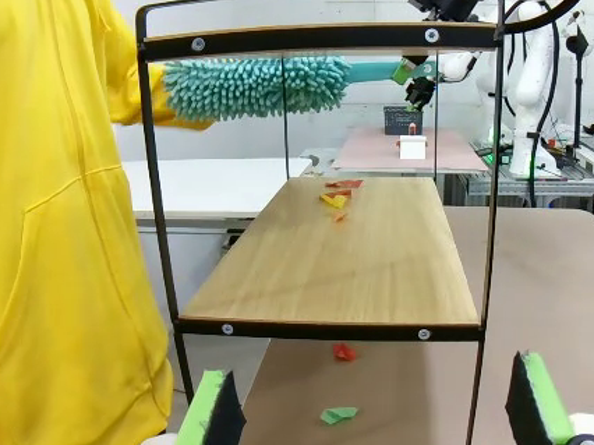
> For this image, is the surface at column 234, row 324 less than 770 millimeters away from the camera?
yes
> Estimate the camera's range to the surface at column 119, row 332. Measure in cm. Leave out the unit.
51.9
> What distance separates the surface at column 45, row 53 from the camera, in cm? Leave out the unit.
42.3
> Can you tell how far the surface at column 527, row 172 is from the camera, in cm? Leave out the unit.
186.5
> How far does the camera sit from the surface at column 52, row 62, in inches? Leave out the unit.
17.1
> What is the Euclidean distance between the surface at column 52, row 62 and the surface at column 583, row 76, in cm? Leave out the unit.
348.7
